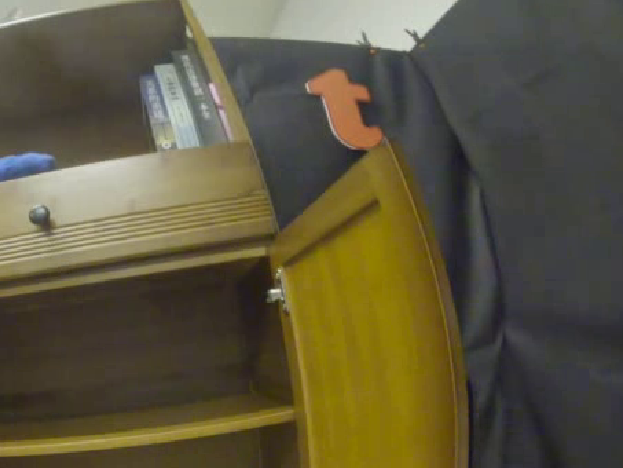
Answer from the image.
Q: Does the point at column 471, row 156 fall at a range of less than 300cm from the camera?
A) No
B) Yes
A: B)
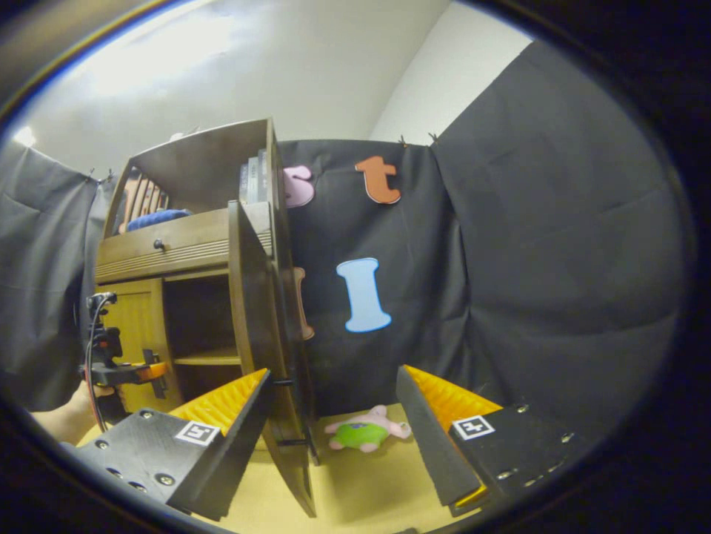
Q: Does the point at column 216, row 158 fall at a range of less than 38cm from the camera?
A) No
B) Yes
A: A)
